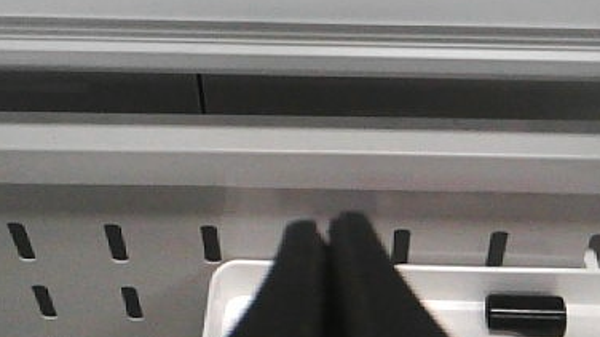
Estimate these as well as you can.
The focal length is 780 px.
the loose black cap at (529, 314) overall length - 3 cm.
